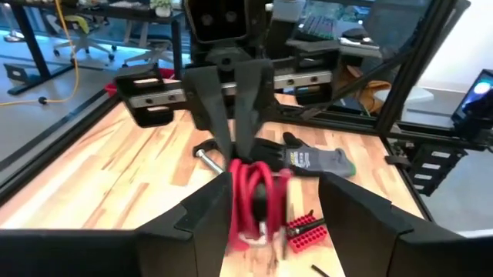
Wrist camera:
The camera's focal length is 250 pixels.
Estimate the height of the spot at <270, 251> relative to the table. 0 mm
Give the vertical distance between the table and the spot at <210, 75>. 282 mm
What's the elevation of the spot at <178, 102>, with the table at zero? 247 mm
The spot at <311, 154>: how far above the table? 17 mm
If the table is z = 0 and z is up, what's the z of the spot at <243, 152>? 256 mm
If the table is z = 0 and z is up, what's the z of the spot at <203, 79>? 279 mm
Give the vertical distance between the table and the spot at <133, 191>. 0 mm
